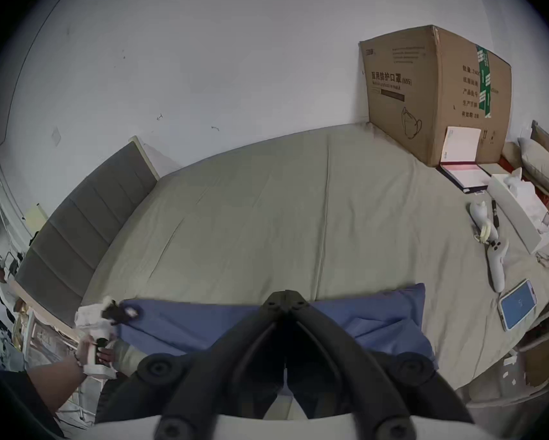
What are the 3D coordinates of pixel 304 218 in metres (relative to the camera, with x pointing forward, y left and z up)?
(0.456, -0.076, 0.003)

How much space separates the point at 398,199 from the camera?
1.343 feet

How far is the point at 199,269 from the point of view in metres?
0.429

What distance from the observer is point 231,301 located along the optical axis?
343 mm

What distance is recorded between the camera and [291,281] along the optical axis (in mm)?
342

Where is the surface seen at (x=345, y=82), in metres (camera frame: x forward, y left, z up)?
(0.775, -0.387, 0.766)

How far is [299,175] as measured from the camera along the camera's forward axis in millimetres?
615

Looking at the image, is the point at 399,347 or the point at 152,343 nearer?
the point at 399,347

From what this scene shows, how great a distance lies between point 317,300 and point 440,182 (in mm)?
521

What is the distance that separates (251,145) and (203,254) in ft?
2.544

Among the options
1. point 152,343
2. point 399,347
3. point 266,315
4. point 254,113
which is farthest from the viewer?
point 254,113

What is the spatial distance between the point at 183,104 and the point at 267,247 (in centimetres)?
102.6

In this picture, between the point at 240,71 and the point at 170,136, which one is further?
the point at 170,136

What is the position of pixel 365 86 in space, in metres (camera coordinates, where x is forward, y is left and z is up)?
(0.774, -0.510, 0.764)

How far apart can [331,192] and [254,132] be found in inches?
28.83

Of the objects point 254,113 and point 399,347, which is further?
point 254,113

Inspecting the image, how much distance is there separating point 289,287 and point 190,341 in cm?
23.2

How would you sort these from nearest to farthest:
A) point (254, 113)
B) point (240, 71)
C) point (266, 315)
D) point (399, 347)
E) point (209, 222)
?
1. point (266, 315)
2. point (399, 347)
3. point (209, 222)
4. point (240, 71)
5. point (254, 113)

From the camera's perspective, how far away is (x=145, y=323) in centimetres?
33.8

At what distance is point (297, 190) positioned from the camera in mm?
553

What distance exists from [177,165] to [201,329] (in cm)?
116.7

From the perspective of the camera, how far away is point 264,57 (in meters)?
0.709

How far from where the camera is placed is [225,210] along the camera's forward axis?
58.3 centimetres
